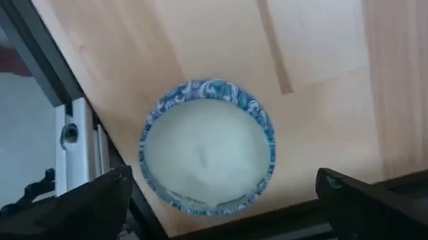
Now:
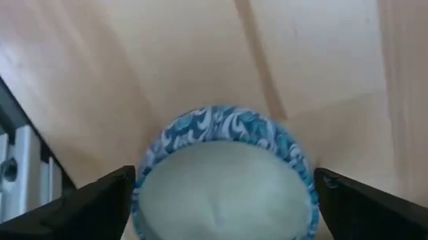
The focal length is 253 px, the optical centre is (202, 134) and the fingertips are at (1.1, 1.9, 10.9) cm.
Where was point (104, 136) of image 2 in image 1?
[144, 107]
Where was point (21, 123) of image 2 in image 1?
[77, 96]
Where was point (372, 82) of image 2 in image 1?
[357, 62]
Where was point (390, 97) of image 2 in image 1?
[373, 76]
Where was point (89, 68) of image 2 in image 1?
[137, 49]
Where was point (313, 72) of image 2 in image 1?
[314, 54]
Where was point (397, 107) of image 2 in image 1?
[376, 83]
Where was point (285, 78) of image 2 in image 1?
[293, 59]
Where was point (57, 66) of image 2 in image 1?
[111, 48]
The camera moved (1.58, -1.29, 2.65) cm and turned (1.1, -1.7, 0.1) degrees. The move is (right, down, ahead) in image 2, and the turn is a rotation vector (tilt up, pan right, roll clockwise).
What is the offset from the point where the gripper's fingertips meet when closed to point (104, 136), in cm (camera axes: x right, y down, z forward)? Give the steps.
In image 1: (144, 107)
Lens distortion: small
Corrected for the turn = (144, 107) rotated by (-1.1, 1.7, -0.1) degrees = (152, 112)
Parallax in x = 152 - 104 = 48 px
Pixels from centre = 152 - 202 = -50 px
Depth = (focal length × move right - pixels from centre × move ahead) / parallax = (253 × 1.58 - (-50) × 2.65) / 48 = (399.74 - (-132.5)) / 48 = 532.24 / 48 = 11.1 cm
Right of the camera = (x - centre x) × depth / focal length = (104 - 202) × 11.1 / 253 = -4.3 cm
Down from the camera = (y - centre y) × depth / focal length = (136 - 134) × 11.1 / 253 = 0.1 cm
Offset = (right, down, depth) - fingertips = (-4.3, 0.1, 11.1) - (1.1, 1.9, 10.9) = (-5.4, -1.8, 0.2) cm
If I closed now, would that point be between the fingertips? no
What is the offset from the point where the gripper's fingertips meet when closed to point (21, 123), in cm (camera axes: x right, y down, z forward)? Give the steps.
In image 1: (77, 96)
Lens distortion: small
Corrected for the turn = (77, 96) rotated by (-1.1, 1.7, -0.1) degrees = (86, 102)
Parallax in x = 86 - 21 = 65 px
Pixels from centre = 86 - 202 = -116 px
Depth = (focal length × move right - pixels from centre × move ahead) / parallax = (253 × 1.58 - (-116) × 2.65) / 65 = (399.74 - (-307.4)) / 65 = 707.14 / 65 = 10.9 cm
Right of the camera = (x - centre x) × depth / focal length = (21 - 202) × 10.9 / 253 = -7.8 cm
Down from the camera = (y - centre y) × depth / focal length = (123 - 134) × 10.9 / 253 = -0.5 cm
Offset = (right, down, depth) - fingertips = (-7.8, -0.5, 10.9) - (1.1, 1.9, 10.9) = (-8.9, -2.4, 0.0) cm
If I closed now, would that point be between the fingertips? no
